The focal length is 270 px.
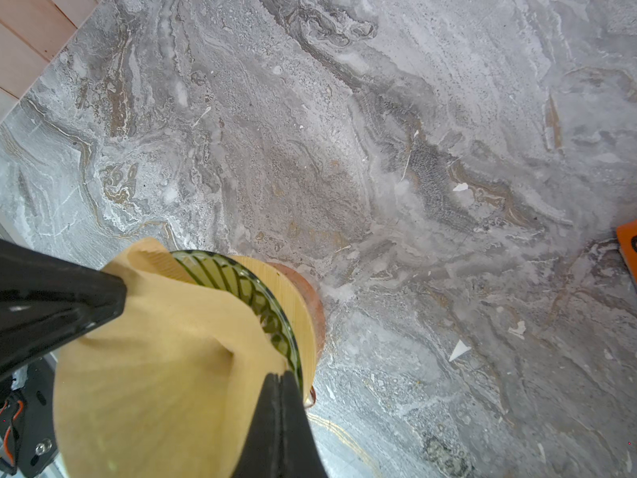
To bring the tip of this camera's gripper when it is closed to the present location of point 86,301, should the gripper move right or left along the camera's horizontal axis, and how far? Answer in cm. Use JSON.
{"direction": "left", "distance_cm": 7.0}

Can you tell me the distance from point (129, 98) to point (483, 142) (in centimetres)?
38.2

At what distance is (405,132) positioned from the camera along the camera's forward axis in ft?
0.90

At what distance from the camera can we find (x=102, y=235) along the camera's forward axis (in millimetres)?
262

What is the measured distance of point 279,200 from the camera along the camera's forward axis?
0.869ft

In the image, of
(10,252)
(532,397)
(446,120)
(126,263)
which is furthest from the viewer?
(446,120)

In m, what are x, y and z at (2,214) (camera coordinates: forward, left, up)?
(0.269, 0.384, 0.027)

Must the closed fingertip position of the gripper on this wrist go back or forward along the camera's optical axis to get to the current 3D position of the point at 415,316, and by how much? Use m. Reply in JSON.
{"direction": "forward", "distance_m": 0.154}

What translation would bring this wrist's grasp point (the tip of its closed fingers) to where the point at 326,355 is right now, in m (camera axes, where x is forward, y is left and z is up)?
(0.149, -0.020, -0.048)

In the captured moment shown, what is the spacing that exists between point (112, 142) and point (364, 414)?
373 millimetres

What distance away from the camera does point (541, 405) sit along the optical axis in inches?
9.36

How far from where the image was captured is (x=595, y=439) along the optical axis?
0.23m

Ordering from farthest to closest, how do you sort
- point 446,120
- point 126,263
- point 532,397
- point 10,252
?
point 446,120 > point 532,397 > point 126,263 > point 10,252

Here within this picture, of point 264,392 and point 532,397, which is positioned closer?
point 264,392

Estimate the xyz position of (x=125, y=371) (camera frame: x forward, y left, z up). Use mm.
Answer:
(100, 80, -51)

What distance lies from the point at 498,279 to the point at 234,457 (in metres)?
0.24

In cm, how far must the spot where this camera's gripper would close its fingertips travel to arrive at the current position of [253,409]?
1.1

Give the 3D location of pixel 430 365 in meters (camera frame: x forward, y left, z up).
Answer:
(0.242, -0.091, -0.099)

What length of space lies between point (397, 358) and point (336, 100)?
0.778 feet

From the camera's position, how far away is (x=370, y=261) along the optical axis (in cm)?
25.5

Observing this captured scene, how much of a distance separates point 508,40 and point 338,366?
0.33m

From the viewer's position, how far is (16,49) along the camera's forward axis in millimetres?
313

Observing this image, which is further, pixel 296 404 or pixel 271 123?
pixel 271 123

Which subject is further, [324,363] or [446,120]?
[446,120]

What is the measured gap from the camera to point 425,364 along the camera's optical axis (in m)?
0.24

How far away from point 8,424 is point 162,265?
0.31m

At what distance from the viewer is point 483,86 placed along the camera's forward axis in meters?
0.28
